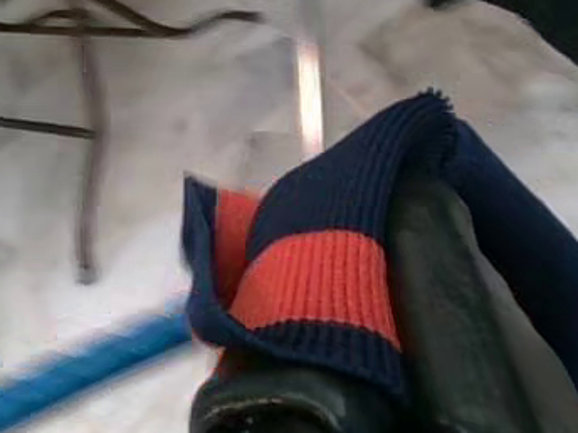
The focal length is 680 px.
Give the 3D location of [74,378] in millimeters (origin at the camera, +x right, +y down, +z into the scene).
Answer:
(-39, 30, 125)

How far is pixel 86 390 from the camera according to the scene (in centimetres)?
12.7

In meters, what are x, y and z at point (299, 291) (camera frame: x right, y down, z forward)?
(0.001, 0.007, 0.061)

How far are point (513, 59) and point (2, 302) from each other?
0.91 metres

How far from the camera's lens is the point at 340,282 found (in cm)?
6.1

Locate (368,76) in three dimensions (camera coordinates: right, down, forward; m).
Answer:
(0.134, -0.237, 1.130)

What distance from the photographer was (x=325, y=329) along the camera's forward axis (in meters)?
0.06

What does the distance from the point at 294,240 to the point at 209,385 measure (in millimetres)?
16

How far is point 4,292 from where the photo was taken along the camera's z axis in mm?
1117

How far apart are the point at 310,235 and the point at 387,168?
14mm

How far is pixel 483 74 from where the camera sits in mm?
1054

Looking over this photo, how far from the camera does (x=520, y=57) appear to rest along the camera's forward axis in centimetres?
105.0

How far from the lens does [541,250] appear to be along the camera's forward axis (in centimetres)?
10.3

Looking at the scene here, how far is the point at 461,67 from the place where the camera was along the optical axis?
3.524 ft

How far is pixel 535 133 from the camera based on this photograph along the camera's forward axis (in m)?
0.96
